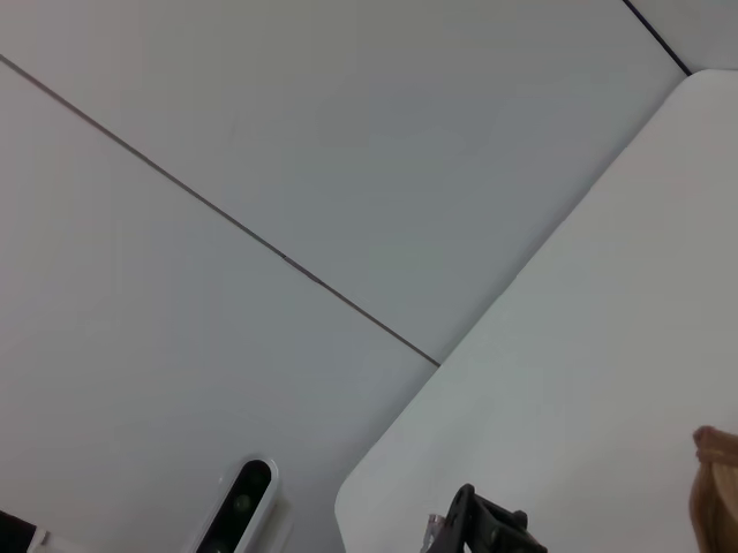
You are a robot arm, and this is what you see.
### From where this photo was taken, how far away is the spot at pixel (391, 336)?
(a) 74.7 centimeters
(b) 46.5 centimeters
a

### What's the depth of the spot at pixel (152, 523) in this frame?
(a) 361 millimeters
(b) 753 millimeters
b

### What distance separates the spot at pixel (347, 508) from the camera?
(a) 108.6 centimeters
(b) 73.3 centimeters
b

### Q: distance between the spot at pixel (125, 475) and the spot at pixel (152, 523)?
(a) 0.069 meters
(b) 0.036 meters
a

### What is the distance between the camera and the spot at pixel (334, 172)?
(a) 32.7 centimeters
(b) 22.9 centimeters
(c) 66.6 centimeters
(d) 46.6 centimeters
c

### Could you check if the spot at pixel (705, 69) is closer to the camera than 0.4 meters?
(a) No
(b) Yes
a

